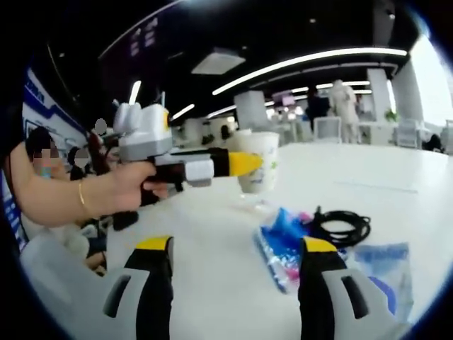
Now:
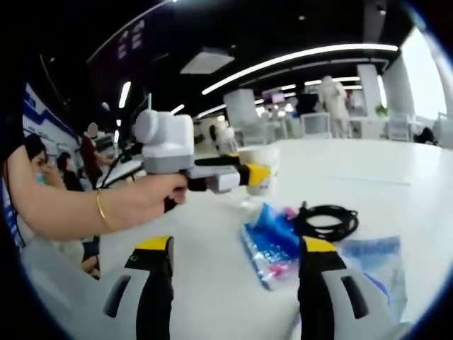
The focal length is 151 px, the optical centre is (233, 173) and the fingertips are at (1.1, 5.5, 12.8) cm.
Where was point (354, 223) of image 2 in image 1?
[367, 230]
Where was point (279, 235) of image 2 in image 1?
[294, 239]
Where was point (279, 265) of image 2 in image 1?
[294, 269]
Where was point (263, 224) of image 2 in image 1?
[279, 228]
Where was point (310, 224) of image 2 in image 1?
[325, 229]
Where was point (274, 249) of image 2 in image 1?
[290, 253]
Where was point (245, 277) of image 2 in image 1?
[261, 280]
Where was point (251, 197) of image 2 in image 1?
[265, 201]
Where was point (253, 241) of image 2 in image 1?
[269, 244]
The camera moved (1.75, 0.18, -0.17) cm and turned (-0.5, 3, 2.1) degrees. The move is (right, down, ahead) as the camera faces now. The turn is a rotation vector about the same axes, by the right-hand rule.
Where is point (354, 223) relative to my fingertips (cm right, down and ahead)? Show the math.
Same point in image 1: (367, 230)
Lens distortion: too large to triangulate
Estimated depth ≈ 16.5 cm
Right of the camera ≈ 18.5 cm
Down from the camera ≈ 7.8 cm
From the fingertips = (right, down, depth) - fingertips = (18.5, 7.8, 16.5) - (1.1, 5.5, 12.8) = (17.4, 2.3, 3.7) cm
If I closed now, would that point be between the fingertips? no
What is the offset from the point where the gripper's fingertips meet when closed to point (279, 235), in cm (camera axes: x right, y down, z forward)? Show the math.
Same point in image 1: (294, 239)
Lens distortion: too large to triangulate
Estimated depth ≈ 19.3 cm
Right of the camera ≈ 6.4 cm
Down from the camera ≈ 8.8 cm
From the fingertips = (right, down, depth) - fingertips = (6.4, 8.8, 19.3) - (1.1, 5.5, 12.8) = (5.3, 3.3, 6.5) cm
If I closed now, would that point be between the fingertips? no
